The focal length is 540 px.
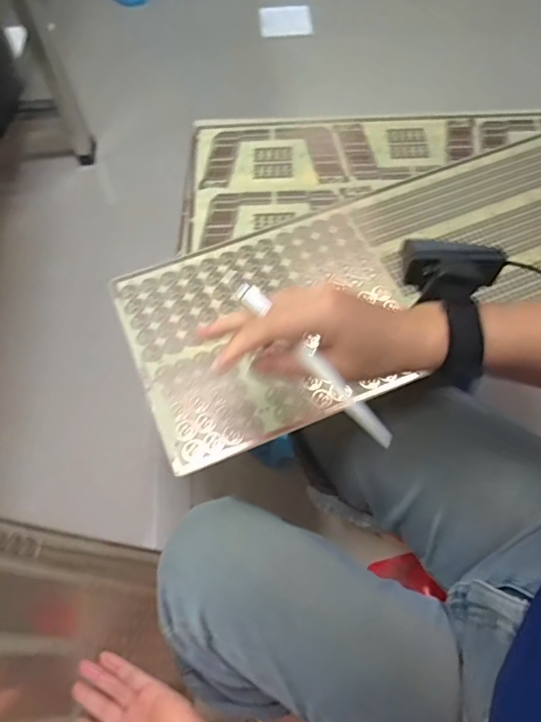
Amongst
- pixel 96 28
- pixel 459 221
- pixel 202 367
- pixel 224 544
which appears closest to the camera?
pixel 224 544

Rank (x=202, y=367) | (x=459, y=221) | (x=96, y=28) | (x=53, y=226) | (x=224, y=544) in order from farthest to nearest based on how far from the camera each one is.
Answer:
(x=96, y=28) > (x=53, y=226) > (x=459, y=221) > (x=202, y=367) > (x=224, y=544)

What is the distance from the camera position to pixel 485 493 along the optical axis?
1.651ft

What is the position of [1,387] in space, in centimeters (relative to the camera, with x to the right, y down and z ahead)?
(-66.3, 6.7, 132.5)

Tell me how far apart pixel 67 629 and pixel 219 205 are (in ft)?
1.621

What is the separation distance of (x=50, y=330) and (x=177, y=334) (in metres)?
0.992

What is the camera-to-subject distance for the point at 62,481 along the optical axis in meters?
1.381

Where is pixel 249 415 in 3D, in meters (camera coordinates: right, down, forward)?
(-0.019, 0.049, 0.487)

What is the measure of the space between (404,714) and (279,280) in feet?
1.288

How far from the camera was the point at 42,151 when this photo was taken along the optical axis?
1227 millimetres

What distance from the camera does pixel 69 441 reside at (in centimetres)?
140.4

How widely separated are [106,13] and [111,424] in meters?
1.182

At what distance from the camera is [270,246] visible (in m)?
0.578

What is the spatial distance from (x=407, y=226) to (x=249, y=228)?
0.173 m

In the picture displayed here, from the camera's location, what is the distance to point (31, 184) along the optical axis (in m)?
1.258

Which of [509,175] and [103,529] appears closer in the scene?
[509,175]

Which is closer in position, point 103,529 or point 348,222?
point 348,222

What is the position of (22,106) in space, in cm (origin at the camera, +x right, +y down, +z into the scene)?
(-54.0, -55.4, 117.1)

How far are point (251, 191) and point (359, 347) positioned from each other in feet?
1.106

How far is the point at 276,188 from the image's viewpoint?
61.8 centimetres

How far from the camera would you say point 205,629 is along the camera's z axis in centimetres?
45.7

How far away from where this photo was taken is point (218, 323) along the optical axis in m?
0.373

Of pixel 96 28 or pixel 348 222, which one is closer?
pixel 348 222
